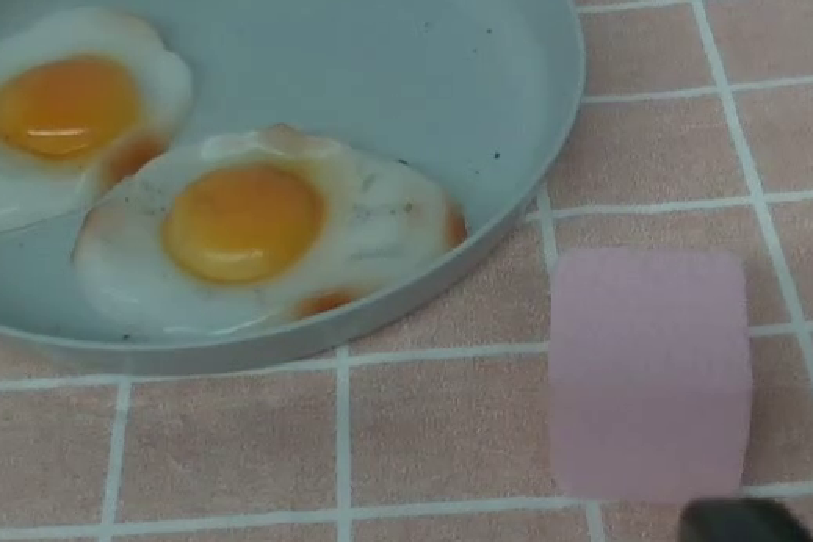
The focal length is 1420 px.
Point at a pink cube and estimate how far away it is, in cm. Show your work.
Pixel: (650, 342)
Edges: (650, 251), (650, 500)
Apparent size = 500 − 251 = 249 px
Real size ≈ 4.8 cm
Distance from the camera = focal length × real size / apparent size = 1420 × 4.8 / 249 = 27.4 cm
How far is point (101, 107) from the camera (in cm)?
37.3
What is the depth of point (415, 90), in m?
0.372
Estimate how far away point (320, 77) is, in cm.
38.0
